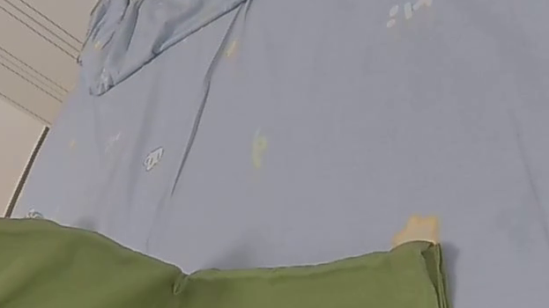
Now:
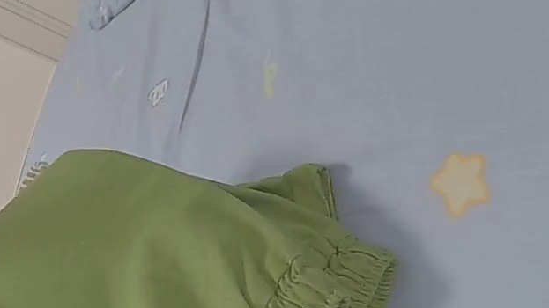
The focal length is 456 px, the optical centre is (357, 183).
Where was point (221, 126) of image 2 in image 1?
[212, 189]
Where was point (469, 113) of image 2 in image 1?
[425, 180]
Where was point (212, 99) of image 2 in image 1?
[205, 166]
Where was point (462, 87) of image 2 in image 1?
[420, 160]
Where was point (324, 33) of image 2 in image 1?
[309, 113]
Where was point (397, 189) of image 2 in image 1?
[364, 243]
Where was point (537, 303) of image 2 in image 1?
out of view
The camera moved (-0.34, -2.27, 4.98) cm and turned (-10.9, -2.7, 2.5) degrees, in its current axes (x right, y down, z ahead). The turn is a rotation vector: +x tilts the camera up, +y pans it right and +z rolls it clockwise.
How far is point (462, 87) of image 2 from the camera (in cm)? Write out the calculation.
Match in image 1: (420, 160)
Lens distortion: small
Corrected for the turn = (420, 160) rotated by (10.9, 2.7, -2.5) degrees = (441, 67)
Parallax in x = 441 - 462 = -21 px
Pixels from centre = 441 - 357 = 84 px
Depth = (focal length × move right - pixels from centre × move ahead) / parallax = (456 × (-0.34) - 84 × 4.98) / (-21) = (-155.04 - 418.32) / (-21) = -573.36 / (-21) = 27.3 cm
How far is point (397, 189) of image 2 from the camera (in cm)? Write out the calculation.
Match in image 1: (364, 243)
Lens distortion: small
Corrected for the turn = (364, 243) rotated by (10.9, 2.7, -2.5) degrees = (386, 155)
Parallax in y = 155 - 189 = -34 px
Pixels from centre = 155 - 183 = -28 px
Depth = (focal length × move down - pixels from centre × move ahead) / parallax = (456 × (-2.27) - (-28) × 4.98) / (-34) = (-1035.12 - (-139.44)) / (-34) = -895.68 / (-34) = 26.3 cm
